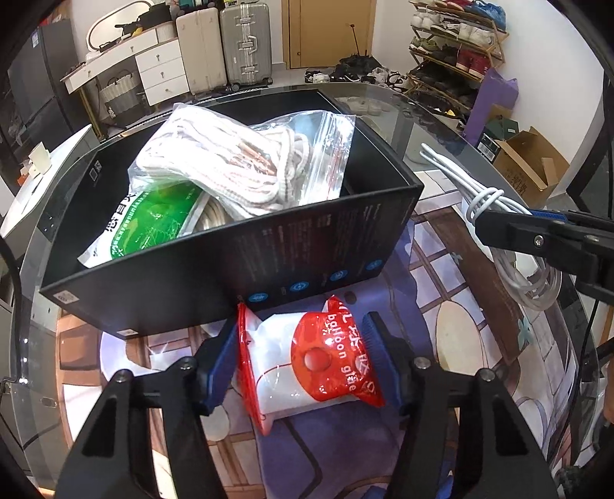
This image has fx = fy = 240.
The surface at (184,251): less than 10 cm from camera? Yes or no?
Yes.
The surface at (111,190) — depth? Give it in centimetres. Answer in a sentence.
The surface at (111,190) sits about 12.5 cm away.
depth of the surface at (183,83) relative to the surface at (170,357), how much more
Give it in centimetres. Tell me briefly.
About 111.7 cm.
What's the z-distance of the surface at (363,171) from the camera? Give it in centimetres. Tell me briefly.
Around 11.8 cm.
Distance of the surface at (437,338) from the lens? Give it in centimetres. Tell me briefly.
Around 12.0 cm.
What's the distance to the surface at (306,295) from the camera position? Give it in centimetres. Tell me briefly.
Roughly 13.1 cm from the viewpoint.
Between the surface at (306,295) and the surface at (170,357), how far is it? Give it in centimetres. Tell me briefly.
Just about 8.9 cm.
